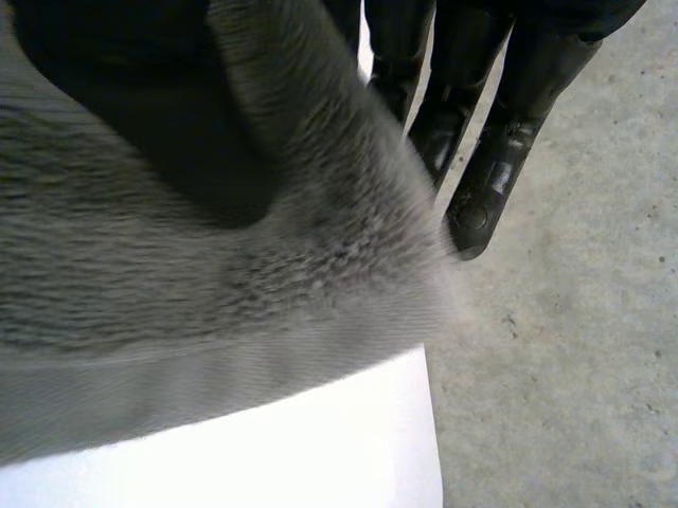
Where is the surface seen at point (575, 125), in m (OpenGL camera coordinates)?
(0.264, 0.137, -0.454)

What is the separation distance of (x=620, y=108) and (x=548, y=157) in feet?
0.269

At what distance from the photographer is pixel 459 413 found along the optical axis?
1.716 feet

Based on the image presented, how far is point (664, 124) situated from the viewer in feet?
1.382

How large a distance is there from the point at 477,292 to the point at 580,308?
111 mm

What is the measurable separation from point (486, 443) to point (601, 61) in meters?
0.456

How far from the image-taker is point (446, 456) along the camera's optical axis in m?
0.532

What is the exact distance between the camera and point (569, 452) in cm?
47.3

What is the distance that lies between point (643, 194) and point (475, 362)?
26.0cm

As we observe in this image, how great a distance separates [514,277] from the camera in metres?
0.488

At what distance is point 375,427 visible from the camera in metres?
0.419

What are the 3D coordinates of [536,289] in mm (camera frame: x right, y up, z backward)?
(232, -45, -479)

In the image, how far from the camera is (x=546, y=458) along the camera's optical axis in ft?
1.586

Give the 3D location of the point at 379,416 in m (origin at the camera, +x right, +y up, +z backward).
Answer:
(0.046, -0.171, -0.429)

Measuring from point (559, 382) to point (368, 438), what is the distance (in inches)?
9.31

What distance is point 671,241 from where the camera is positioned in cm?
42.4

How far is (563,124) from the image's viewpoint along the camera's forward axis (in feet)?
1.507

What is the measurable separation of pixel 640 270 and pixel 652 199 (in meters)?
0.075
